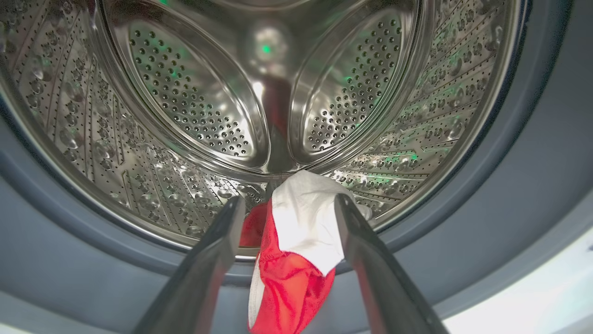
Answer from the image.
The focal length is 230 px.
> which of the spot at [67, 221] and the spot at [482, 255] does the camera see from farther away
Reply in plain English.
Between the spot at [67, 221] and the spot at [482, 255], the one lying at greater depth is the spot at [67, 221].
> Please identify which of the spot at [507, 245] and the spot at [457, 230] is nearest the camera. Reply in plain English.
In the depth comparison of the spot at [507, 245] and the spot at [457, 230], the closer one is the spot at [507, 245].
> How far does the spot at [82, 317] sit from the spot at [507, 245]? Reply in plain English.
In the real scene, the spot at [507, 245] and the spot at [82, 317] are separated by 9.5 inches, point to point.
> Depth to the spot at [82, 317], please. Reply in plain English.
The depth at the spot at [82, 317] is 4.9 inches.
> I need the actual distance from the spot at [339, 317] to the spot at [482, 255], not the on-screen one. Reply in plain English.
Measured in 3D, the distance from the spot at [339, 317] to the spot at [482, 255] is 4.2 inches.
